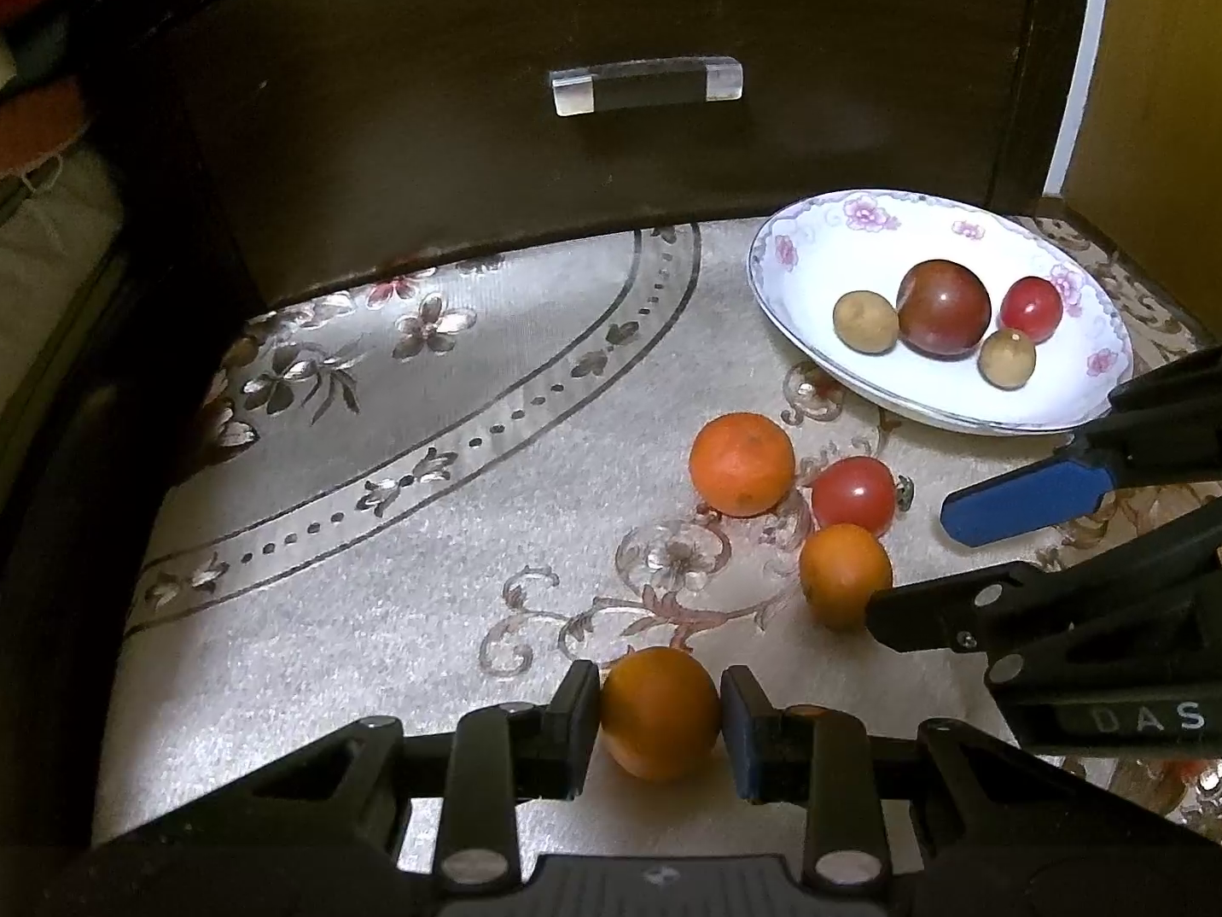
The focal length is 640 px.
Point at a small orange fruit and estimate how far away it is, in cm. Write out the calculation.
Position in the image: (741, 464)
Endpoints: (689, 464), (794, 464)
Size in pixels = 794 - 689 = 105 px
Physical size ~ 3.5 cm
Depth = focal length * physical size / size in pixels = 640 * 3.5 / 105 = 21.3 cm
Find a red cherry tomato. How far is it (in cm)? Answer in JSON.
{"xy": [856, 490], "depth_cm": 19.7}
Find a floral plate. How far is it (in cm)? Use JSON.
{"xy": [832, 243], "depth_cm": 29.2}
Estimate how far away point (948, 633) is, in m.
0.144
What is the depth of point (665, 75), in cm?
23.7
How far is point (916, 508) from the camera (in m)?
0.218
